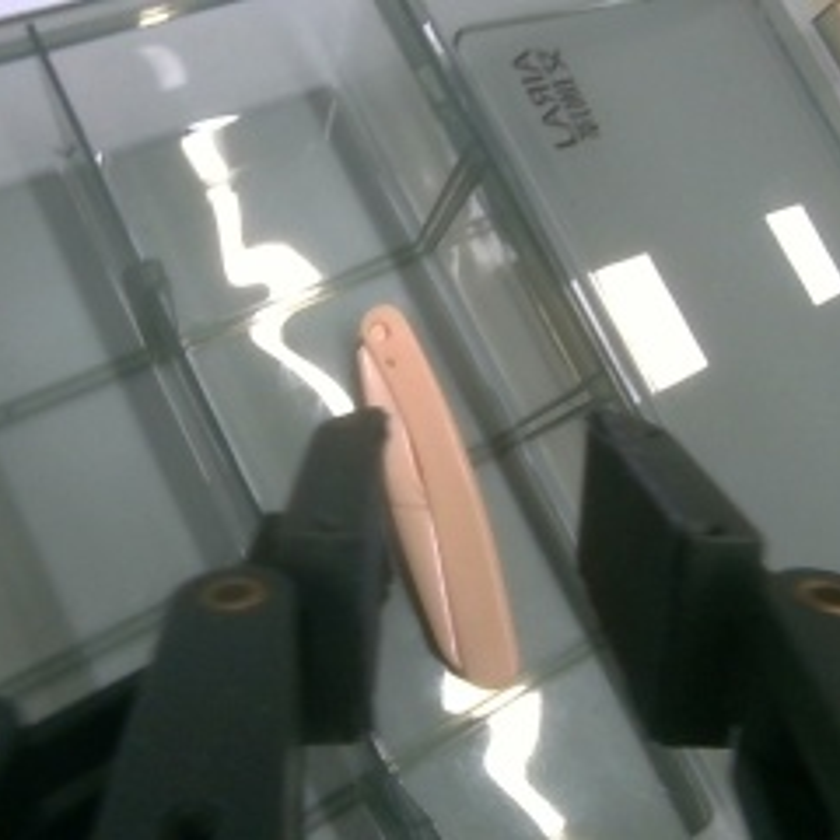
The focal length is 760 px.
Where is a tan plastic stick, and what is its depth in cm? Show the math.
Location: (439, 512)
Edges: (384, 305), (484, 684)
Span in pixels = √((484 − 384)² + (684 − 305)²) = 392 px
Real span ≈ 8.0 cm
Depth = focal length × real span ÷ span in pixels = 760 × 8.0 ÷ 392 = 15.5 cm
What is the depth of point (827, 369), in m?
0.189
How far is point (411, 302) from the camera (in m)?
0.171
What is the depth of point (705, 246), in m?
0.187
